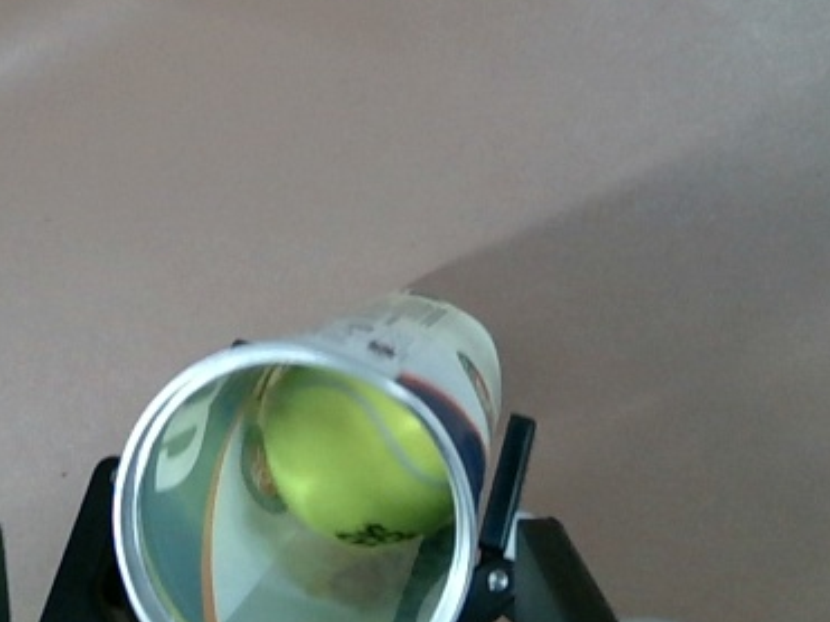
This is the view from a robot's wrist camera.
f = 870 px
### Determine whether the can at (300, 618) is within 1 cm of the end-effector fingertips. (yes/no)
no

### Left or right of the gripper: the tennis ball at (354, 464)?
Looks like right.

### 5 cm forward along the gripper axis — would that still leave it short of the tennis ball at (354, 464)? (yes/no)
no

